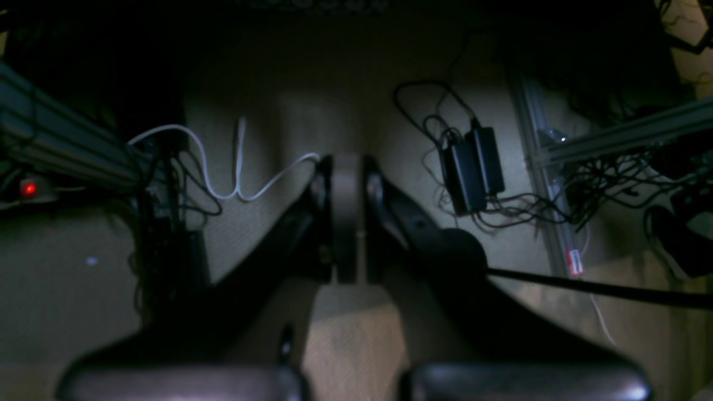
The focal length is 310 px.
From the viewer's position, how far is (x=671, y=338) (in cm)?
109.4

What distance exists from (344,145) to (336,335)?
501 mm

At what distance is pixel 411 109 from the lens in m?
0.91

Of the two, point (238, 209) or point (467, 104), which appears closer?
point (238, 209)

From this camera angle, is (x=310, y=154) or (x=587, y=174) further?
(x=587, y=174)

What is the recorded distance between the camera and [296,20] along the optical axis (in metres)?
0.84

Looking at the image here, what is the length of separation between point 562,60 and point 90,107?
1.41 metres

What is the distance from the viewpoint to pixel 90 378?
0.04 meters

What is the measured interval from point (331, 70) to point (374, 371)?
0.82 meters

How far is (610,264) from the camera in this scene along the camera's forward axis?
1050 mm

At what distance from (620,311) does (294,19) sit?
1.41 meters

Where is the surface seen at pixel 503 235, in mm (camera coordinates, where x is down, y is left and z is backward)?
(105, -449, -938)

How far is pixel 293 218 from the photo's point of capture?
83mm

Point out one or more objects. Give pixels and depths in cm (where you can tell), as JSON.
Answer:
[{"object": "metal frame rail", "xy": [613, 139], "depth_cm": 72.9}, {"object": "small red light", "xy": [28, 189]}, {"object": "looping white cable", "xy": [224, 196]}]

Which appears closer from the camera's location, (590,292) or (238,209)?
(590,292)

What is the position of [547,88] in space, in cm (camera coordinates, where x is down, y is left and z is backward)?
(-38.1, -64.7, -103.1)

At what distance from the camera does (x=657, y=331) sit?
1.08 metres

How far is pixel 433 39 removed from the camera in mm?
953
